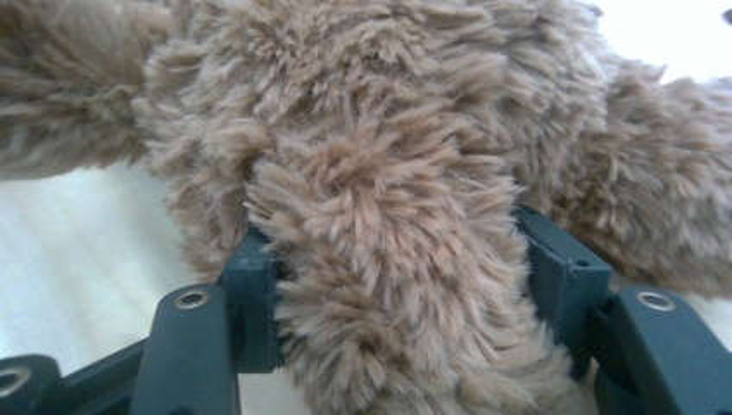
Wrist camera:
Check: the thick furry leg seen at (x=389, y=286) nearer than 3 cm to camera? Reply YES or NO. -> NO
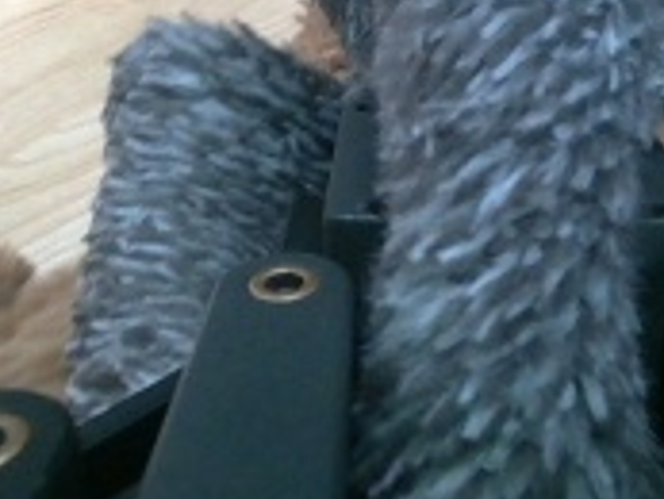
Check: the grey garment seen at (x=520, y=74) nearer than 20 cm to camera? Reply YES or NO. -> YES
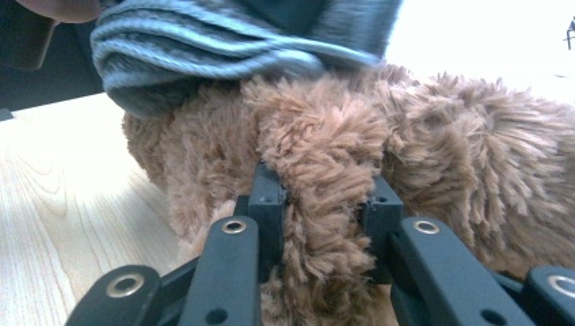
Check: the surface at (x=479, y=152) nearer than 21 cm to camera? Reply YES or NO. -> YES
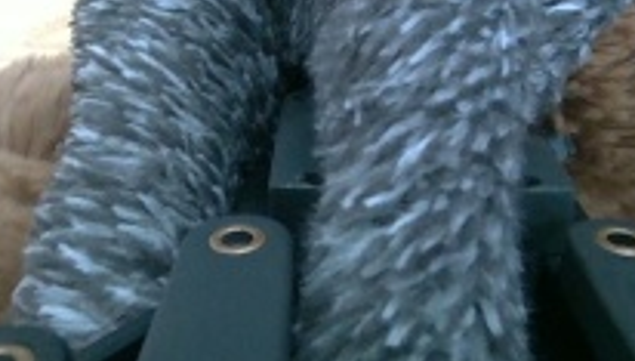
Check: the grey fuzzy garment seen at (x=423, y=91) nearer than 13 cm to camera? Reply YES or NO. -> YES
